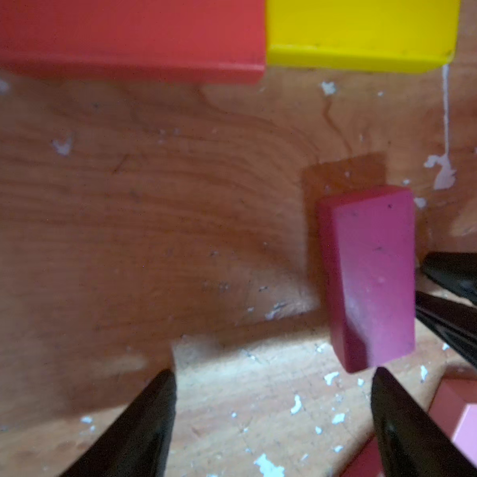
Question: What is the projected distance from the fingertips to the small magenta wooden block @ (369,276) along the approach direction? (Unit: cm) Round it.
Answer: 1 centimeter

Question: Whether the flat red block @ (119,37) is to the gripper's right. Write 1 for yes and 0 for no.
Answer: 0

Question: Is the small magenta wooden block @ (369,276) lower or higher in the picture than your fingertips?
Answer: higher

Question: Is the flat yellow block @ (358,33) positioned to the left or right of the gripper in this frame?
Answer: right

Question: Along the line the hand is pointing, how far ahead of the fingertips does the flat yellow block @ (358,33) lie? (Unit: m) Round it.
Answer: 0.02 meters

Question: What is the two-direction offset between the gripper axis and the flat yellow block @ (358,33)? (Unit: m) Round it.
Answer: right: 0.02 meters; up: 0.10 meters

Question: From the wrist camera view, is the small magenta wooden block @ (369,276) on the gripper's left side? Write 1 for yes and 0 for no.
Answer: 0

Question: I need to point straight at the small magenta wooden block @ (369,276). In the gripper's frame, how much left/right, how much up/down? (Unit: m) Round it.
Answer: right: 0.03 meters; up: 0.04 meters

